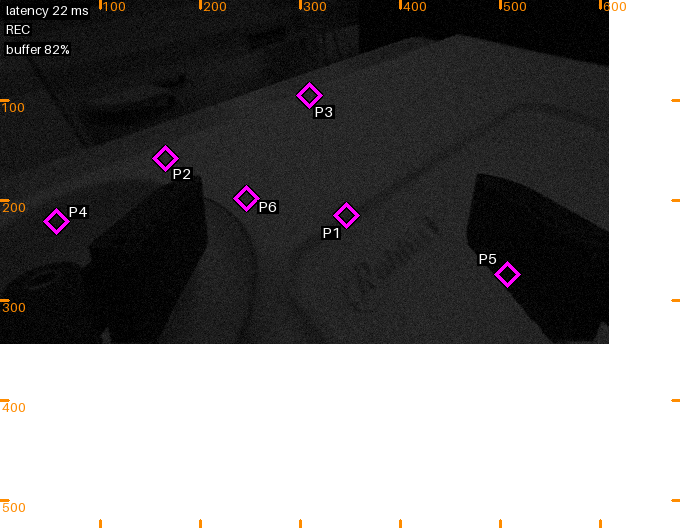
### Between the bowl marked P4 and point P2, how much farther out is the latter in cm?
15.3

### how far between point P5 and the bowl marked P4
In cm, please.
23.6

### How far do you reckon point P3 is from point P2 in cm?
21.3

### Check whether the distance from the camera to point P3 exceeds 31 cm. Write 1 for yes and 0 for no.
1

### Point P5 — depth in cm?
8.1

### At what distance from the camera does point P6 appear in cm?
28.9

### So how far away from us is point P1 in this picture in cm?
25.0

